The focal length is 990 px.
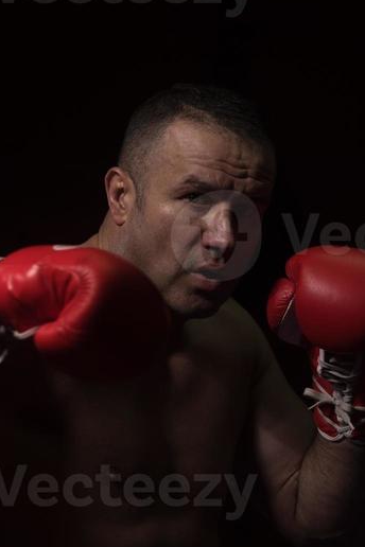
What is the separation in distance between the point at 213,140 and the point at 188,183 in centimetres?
7

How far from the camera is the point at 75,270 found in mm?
1062

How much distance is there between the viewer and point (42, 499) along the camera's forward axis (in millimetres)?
1335

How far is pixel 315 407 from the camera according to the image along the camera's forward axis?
145 cm

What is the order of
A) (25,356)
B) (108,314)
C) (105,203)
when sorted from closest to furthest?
(108,314) → (25,356) → (105,203)

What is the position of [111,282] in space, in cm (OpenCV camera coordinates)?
(-8, 1, 105)

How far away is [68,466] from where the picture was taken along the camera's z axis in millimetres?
1350

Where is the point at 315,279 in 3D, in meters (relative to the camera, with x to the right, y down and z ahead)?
(0.18, 0.01, 1.37)

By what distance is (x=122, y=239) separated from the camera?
1458 mm

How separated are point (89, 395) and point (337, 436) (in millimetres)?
367

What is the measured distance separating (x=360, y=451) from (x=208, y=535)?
256 millimetres

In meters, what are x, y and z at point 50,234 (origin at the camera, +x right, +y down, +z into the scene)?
(-0.27, -0.08, 2.01)

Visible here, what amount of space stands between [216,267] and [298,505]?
1.39 ft

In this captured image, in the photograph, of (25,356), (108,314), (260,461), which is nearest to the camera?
(108,314)

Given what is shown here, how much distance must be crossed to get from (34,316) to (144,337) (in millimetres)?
122

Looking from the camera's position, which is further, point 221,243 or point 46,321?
point 221,243

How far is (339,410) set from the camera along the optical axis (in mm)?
1421

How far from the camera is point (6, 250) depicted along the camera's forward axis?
2.00m

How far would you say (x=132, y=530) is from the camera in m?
1.38

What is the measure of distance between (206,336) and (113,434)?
0.78 feet

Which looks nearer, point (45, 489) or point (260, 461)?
point (45, 489)

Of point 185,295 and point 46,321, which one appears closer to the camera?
point 46,321

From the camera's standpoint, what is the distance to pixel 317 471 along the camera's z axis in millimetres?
1500
